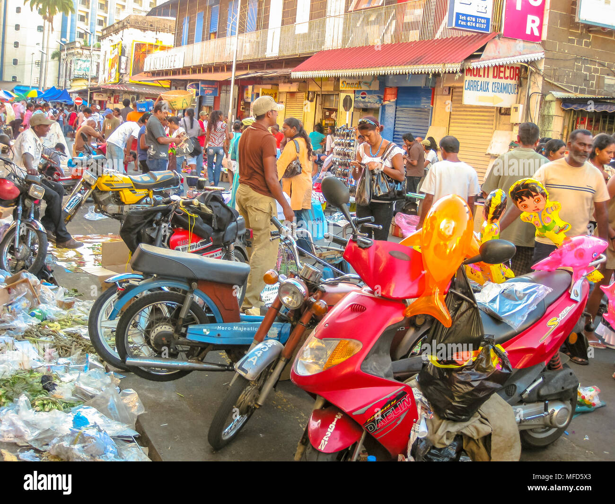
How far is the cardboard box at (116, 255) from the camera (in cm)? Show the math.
Endpoints: (101, 251), (130, 251)
Real span ≈ 31.3 cm
Apparent span = 130 - 101 = 29 px
Focal length ≈ 590 px
Depth = focal length · real span / apparent span = 590 · 31.3 / 29 = 636.8 cm
